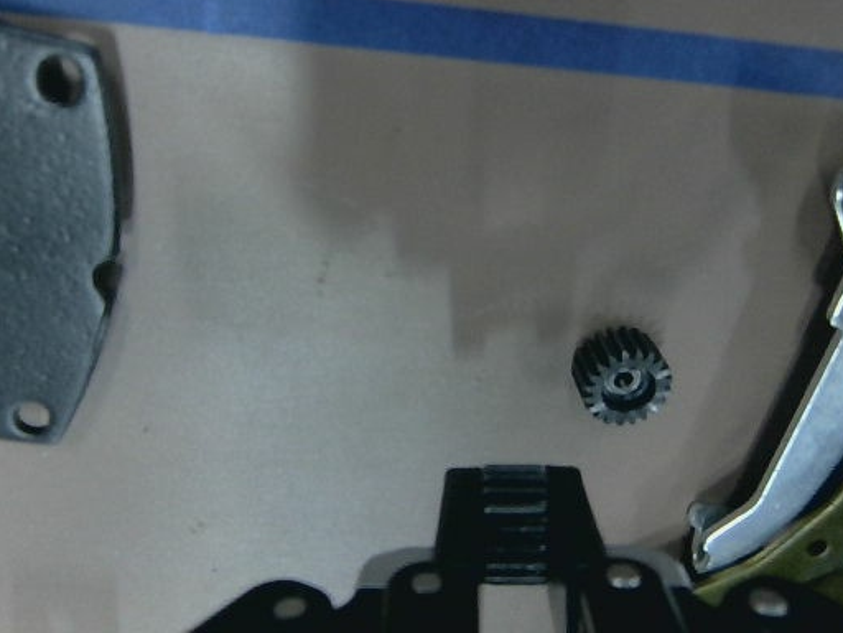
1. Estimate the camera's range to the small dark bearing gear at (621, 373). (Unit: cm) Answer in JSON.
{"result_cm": 17.8}
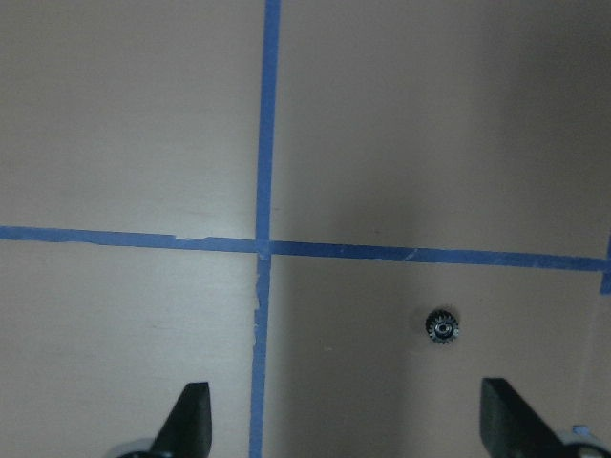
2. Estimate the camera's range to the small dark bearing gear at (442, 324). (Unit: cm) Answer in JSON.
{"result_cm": 31.2}
